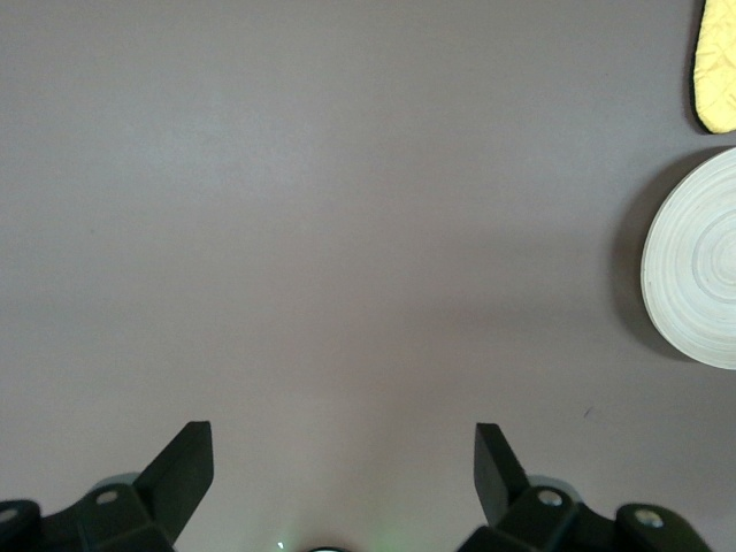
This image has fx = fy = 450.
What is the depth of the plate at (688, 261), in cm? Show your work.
Real size ≈ 24.6 cm
Edges: (688, 175), (688, 354)
Apparent size = 354 - 175 = 179 px
Depth = focal length · real size / apparent size = 450 · 24.6 / 179 = 61.8 cm
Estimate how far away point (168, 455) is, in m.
0.12
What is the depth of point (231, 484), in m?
0.69
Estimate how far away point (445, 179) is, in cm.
59.5
